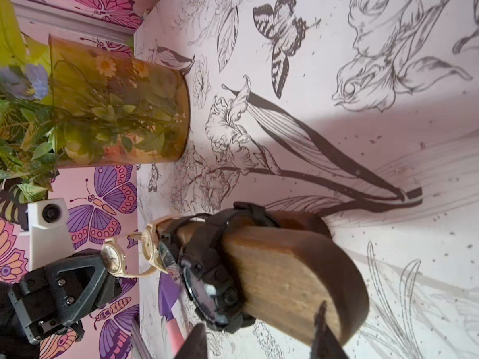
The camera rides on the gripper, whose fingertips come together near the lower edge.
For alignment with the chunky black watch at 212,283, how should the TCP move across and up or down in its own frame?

Left: 2.7 centimeters, then down: 2.9 centimeters

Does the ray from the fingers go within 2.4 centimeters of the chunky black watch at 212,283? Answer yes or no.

No

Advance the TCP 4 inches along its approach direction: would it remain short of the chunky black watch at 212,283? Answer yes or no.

No

